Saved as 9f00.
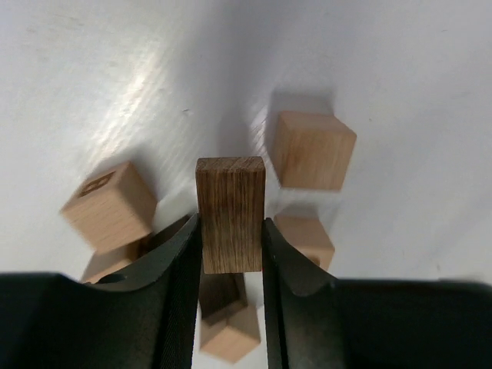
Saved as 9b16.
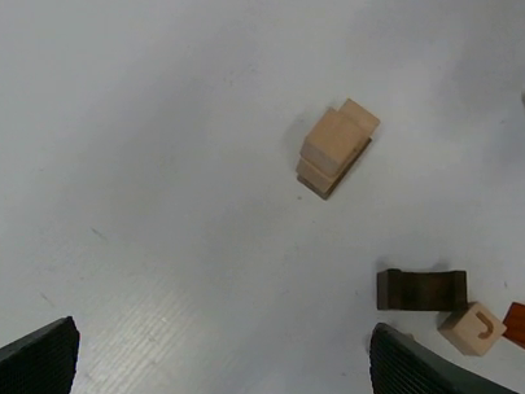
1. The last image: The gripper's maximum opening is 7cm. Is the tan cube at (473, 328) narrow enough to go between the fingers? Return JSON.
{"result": true}
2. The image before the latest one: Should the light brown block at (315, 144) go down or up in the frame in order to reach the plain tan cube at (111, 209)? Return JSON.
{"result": "down"}
